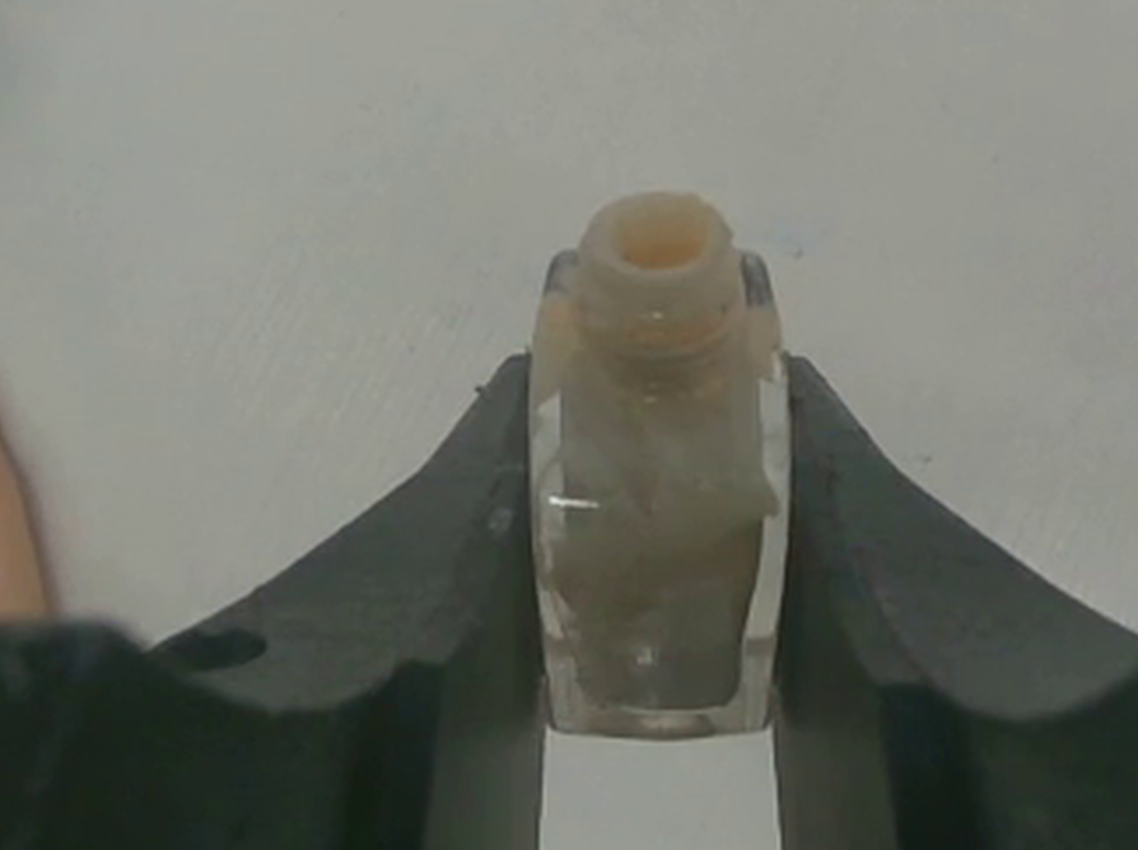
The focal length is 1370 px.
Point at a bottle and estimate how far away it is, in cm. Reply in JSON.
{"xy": [660, 390], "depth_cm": 11.0}
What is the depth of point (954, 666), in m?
0.07
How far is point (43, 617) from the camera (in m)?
0.43
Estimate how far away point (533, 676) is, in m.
0.11
